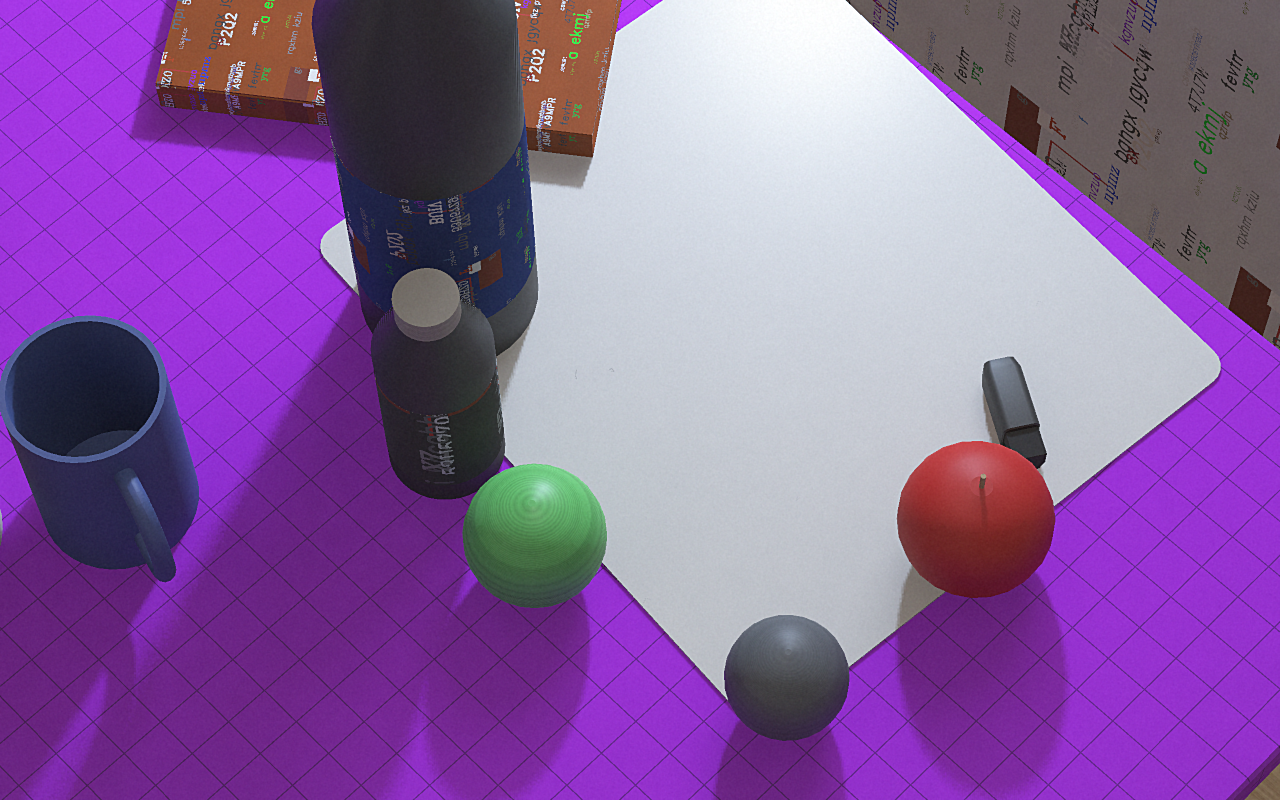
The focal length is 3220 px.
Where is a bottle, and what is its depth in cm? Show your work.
Location: (438, 388)
Opposite edges: (378, 393), (497, 374)
Size in the image = sqrt((497 - 378)^2 + (393 - 374)^2) = 121 px
True size: about 5.5 cm
Depth = focal length * true size / size in the image = 3220 * 5.5 / 121 = 146.4 cm
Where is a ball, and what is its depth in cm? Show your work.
Location: (534, 535)
Opposite edges: (463, 536), (606, 536)
Size in the image = 606 - 463 = 143 px
True size: about 6.5 cm
Depth = focal length * true size / size in the image = 3220 * 6.5 / 143 = 146.4 cm
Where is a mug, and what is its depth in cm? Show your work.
Location: (93, 411)
Opposite edges: (26, 476), (182, 430)
Size in the image = sqrt((182 - 26)^2 + (476 - 430)^2) = 163 px
True size: about 7.2 cm
Depth = focal length * true size / size in the image = 3220 * 7.2 / 163 = 142.2 cm
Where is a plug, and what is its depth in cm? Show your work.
Location: (1013, 409)
Opposite edges: (995, 359), (1028, 460)
Size in the image = sqrt((1028 - 995)^2 + (460 - 359)^2) = 106 px
True size: about 5.3 cm
Depth = focal length * true size / size in the image = 3220 * 5.3 / 106 = 161.0 cm
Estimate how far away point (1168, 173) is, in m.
2.156
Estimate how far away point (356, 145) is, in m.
1.406
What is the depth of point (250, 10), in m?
1.643
